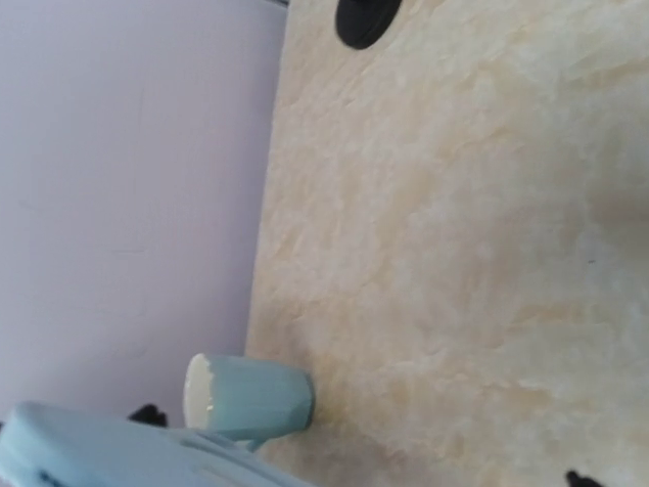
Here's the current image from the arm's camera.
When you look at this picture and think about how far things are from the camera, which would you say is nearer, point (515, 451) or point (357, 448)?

point (515, 451)

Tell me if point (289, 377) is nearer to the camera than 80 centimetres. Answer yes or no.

yes

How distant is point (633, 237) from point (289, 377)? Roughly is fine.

34 centimetres

